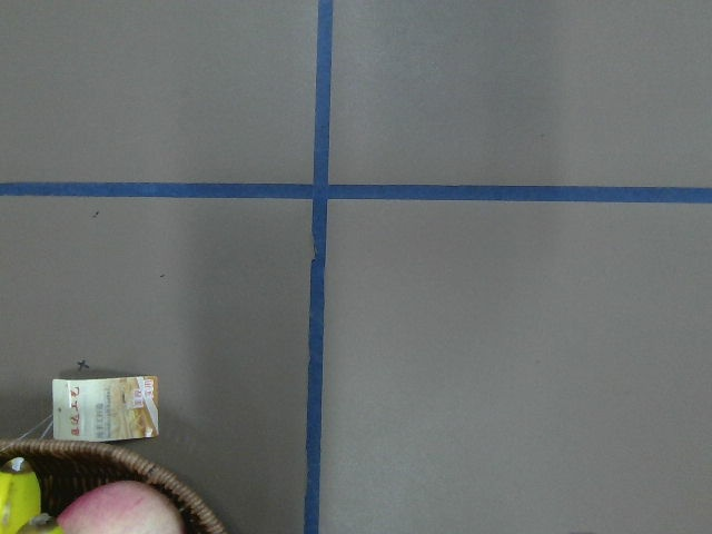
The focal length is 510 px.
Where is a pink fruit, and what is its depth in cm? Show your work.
Location: (125, 506)
Edge pixels: (67, 507), (175, 507)
Size in pixels = 175 - 67 = 108 px
Actual size ≈ 6.2 cm
Depth = focal length × actual size / size in pixels = 510 × 6.2 / 108 = 29.3 cm
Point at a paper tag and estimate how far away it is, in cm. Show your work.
Location: (100, 408)
Edge pixels: (54, 410), (157, 407)
Size in pixels = √((157 - 54)² + (410 - 407)²) = 103 px
Actual size ≈ 7.0 cm
Depth = focal length × actual size / size in pixels = 510 × 7.0 / 103 = 34.7 cm
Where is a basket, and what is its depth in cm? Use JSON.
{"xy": [70, 467], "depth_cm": 33.9}
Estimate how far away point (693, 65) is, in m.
0.333
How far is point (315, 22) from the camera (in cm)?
35.3
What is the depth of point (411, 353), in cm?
34.6
